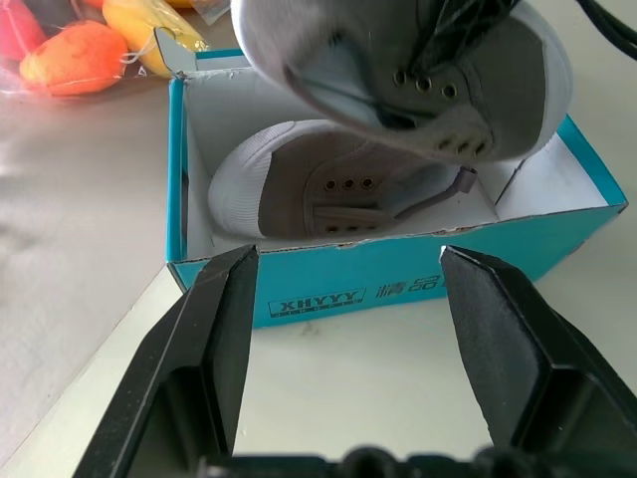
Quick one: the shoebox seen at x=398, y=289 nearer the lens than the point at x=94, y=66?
Yes
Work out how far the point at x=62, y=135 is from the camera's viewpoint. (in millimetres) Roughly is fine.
~269 mm
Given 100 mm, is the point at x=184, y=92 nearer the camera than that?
No
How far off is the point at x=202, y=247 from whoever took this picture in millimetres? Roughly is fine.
~193 mm
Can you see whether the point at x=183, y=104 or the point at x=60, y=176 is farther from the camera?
The point at x=60, y=176
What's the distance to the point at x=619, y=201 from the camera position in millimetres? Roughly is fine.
~176 mm
